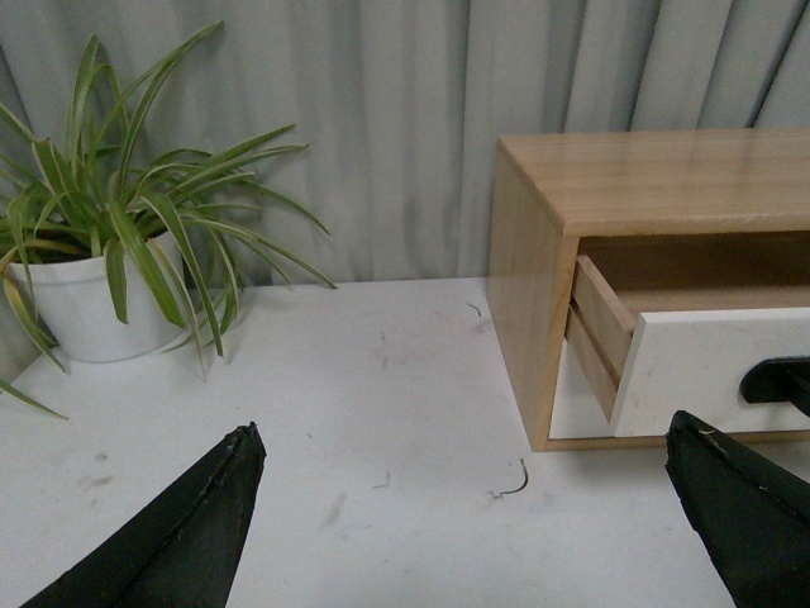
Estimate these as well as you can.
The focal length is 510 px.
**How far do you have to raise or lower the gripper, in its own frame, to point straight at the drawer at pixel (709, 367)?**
Down by 8.5 cm.

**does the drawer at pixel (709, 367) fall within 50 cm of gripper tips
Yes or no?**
Yes.

